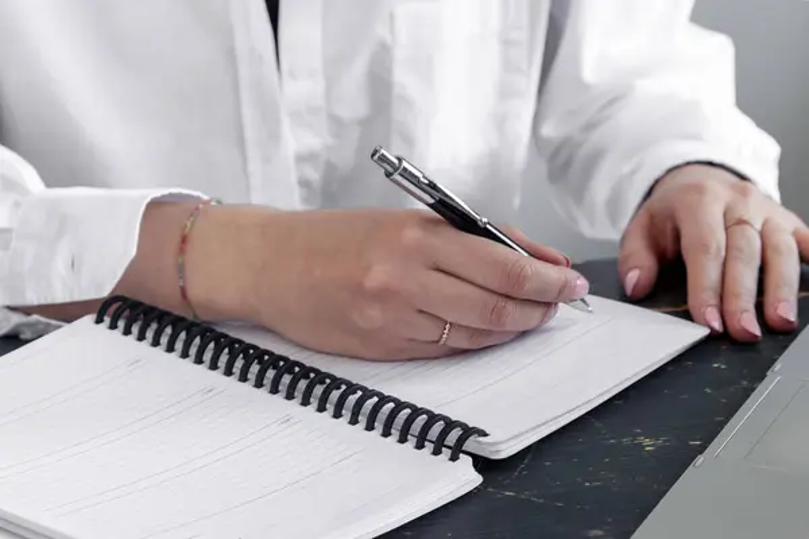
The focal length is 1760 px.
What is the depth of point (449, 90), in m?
1.044
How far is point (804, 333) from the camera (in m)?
0.789
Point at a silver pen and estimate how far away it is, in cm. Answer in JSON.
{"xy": [446, 205], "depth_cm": 74.7}
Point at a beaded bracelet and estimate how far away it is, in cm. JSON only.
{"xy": [184, 252], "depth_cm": 81.4}
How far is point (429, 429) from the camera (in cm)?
66.7
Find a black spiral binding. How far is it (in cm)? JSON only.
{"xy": [281, 371], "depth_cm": 70.5}
